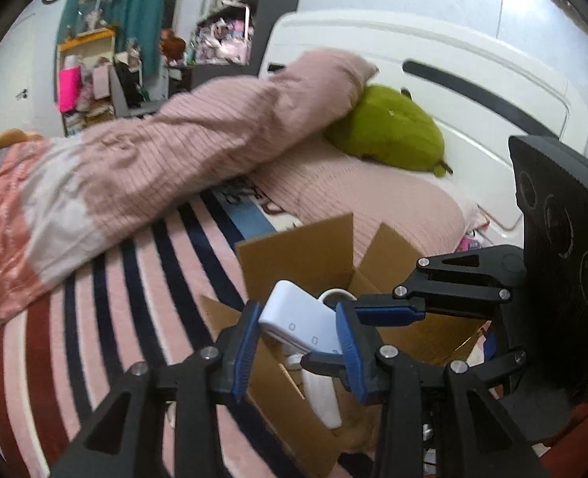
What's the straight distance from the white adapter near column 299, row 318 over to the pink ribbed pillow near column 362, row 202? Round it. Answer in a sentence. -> The direct distance between the white adapter near column 299, row 318 and the pink ribbed pillow near column 362, row 202 works out to 38 centimeters.
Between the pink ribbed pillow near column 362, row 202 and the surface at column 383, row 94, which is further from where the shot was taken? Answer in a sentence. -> Of the surface at column 383, row 94 and the pink ribbed pillow near column 362, row 202, the more remote from the camera is the surface at column 383, row 94.
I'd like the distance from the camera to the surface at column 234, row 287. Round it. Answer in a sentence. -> Looking through the camera, the surface at column 234, row 287 is about 36 centimeters away.
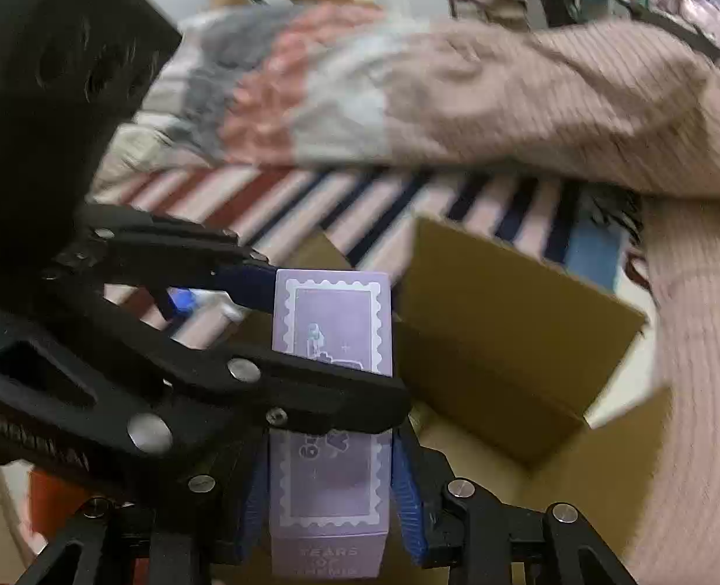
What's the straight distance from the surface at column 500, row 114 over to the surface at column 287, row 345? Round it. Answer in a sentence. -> The direct distance between the surface at column 500, row 114 and the surface at column 287, row 345 works out to 38 centimeters.
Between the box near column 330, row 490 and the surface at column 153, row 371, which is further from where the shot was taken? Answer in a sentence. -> Of the surface at column 153, row 371 and the box near column 330, row 490, the more remote from the camera is the box near column 330, row 490.
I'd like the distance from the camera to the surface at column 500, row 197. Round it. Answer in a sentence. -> Looking through the camera, the surface at column 500, row 197 is about 44 centimeters away.
